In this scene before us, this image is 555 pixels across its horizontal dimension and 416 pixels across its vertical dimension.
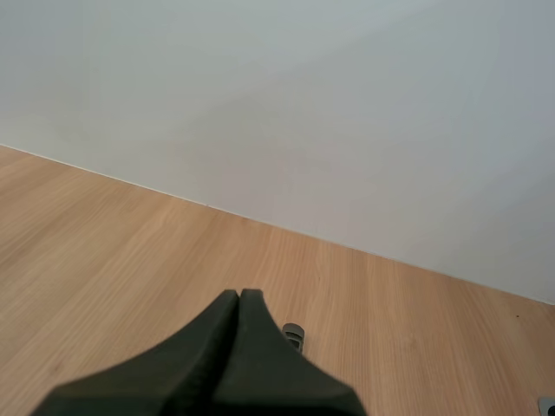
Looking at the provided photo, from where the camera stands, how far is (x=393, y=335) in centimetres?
43.6

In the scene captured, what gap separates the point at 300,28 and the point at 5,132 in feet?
1.818

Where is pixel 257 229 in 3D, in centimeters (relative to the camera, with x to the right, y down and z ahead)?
(-3.8, 3.0, 56.7)

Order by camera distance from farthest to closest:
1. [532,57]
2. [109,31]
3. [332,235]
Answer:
[332,235]
[109,31]
[532,57]

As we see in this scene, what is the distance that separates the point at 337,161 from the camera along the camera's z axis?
50.2 centimetres

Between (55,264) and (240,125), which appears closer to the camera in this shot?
(55,264)

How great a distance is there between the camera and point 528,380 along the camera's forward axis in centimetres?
42.1

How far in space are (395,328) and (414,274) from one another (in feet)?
0.447

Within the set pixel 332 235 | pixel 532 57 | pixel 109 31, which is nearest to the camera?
pixel 532 57

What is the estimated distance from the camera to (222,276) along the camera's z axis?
0.460 meters

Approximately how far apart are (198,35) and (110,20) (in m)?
0.125

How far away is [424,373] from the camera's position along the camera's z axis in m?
0.398

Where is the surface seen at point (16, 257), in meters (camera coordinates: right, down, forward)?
(-0.327, 0.058, 0.413)

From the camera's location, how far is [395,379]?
383mm

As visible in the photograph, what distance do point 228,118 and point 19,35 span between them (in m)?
0.330

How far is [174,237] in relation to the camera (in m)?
0.505

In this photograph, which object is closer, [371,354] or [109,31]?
[371,354]

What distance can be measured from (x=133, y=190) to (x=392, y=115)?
0.438 m

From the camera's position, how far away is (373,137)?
47.3 centimetres

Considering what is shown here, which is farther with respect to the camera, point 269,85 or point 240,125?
point 240,125

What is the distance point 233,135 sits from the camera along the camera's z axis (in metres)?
0.511

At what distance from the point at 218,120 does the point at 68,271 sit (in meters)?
0.285

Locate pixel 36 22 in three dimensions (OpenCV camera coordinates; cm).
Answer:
(-34.5, -27.0, 47.4)
